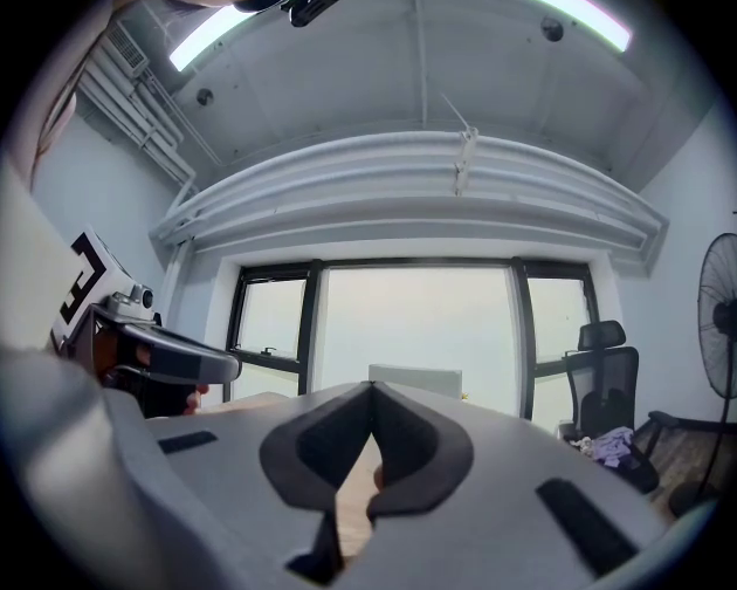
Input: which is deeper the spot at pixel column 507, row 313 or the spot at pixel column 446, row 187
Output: spot at pixel column 507, row 313
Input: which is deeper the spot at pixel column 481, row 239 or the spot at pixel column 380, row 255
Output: spot at pixel column 380, row 255
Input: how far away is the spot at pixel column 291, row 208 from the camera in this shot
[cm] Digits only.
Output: 119.6
